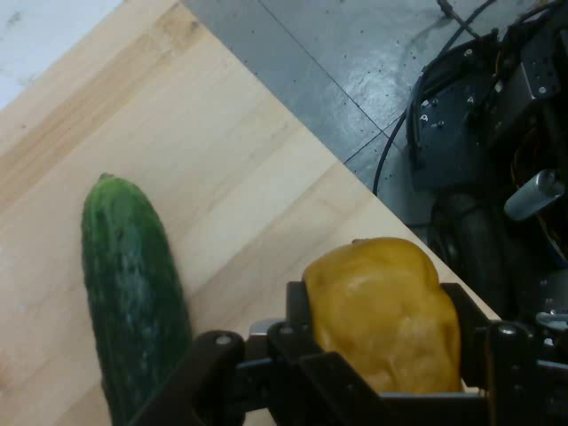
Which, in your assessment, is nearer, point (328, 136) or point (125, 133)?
point (125, 133)

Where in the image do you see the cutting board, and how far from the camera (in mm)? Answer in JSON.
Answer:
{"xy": [240, 169], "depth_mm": 265}

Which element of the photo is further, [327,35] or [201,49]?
[327,35]

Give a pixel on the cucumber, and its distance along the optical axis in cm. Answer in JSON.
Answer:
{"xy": [132, 283], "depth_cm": 22.6}

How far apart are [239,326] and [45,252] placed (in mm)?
103

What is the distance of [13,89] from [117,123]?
2.38 inches

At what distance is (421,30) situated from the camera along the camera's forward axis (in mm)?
1037

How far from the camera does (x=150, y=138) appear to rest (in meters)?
0.272

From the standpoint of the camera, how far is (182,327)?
0.232 m

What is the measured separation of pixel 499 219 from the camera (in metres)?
0.748

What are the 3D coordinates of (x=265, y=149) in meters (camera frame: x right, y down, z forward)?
(-0.009, -0.031, 0.266)

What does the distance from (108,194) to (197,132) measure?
5.6 cm

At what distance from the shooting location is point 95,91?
278 millimetres

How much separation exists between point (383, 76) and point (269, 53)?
0.747 ft

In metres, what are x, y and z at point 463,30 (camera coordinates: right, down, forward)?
(0.339, -0.345, 1.027)

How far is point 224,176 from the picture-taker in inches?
10.44

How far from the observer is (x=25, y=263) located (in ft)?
0.874

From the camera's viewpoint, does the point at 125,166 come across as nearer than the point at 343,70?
Yes

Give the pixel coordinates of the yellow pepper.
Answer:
[384,316]

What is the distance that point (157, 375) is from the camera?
21.7 centimetres
